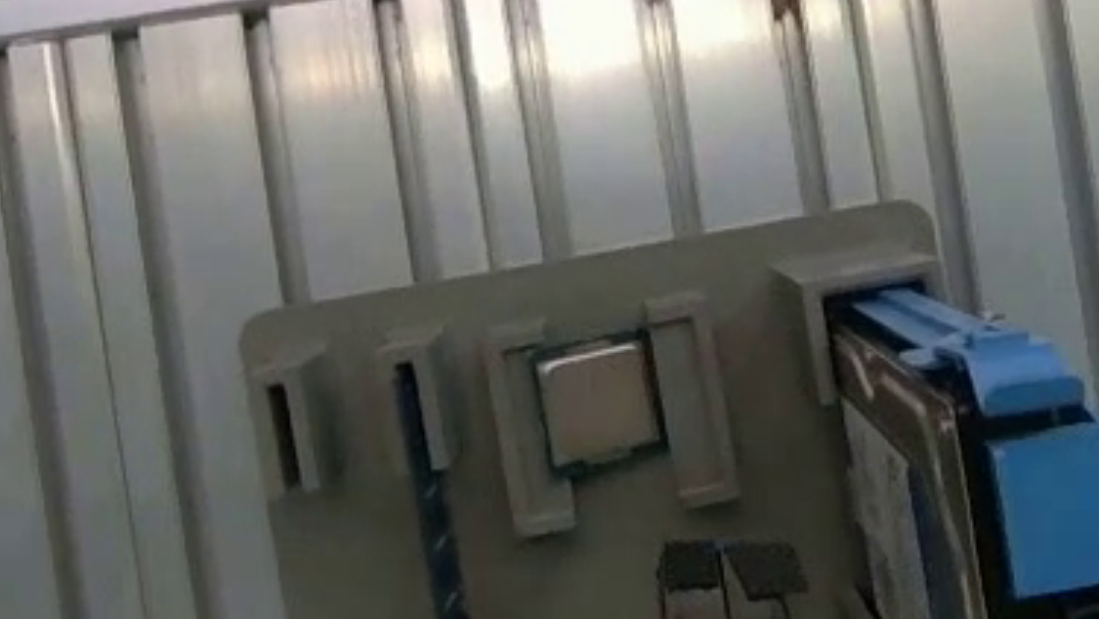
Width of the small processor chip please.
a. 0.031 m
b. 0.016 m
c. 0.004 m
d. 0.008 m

a. 0.031 m

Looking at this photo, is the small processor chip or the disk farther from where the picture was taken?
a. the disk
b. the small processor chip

b. the small processor chip

